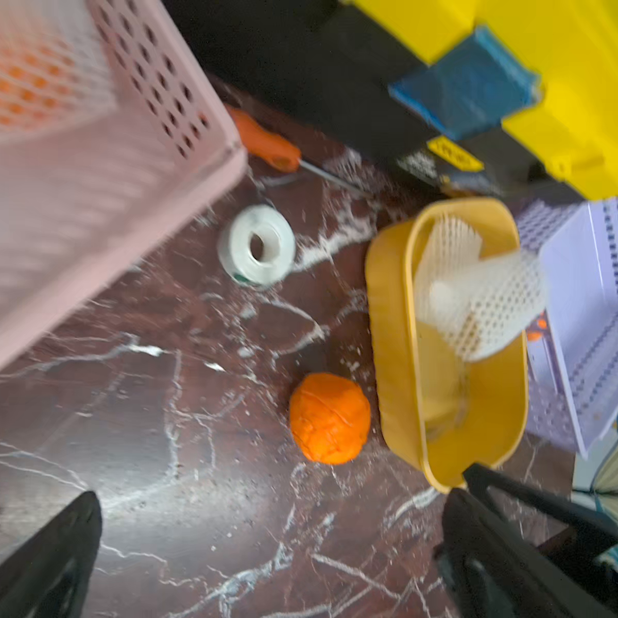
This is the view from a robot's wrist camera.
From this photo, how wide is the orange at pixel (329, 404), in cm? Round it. A grasp on the orange at pixel (329, 404) requires a jaw opening of about 6 cm.
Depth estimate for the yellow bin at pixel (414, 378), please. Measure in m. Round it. Relative to the camera, the yellow bin at pixel (414, 378) sits at a depth of 0.29 m.
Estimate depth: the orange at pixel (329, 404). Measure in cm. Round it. The estimated depth of the orange at pixel (329, 404) from the camera is 26 cm.
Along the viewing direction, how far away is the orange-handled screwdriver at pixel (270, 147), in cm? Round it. The estimated depth of the orange-handled screwdriver at pixel (270, 147) from the camera is 27 cm.
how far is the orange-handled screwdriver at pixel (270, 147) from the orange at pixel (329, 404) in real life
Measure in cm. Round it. The segment joining the orange at pixel (329, 404) and the orange-handled screwdriver at pixel (270, 147) has a length of 19 cm.
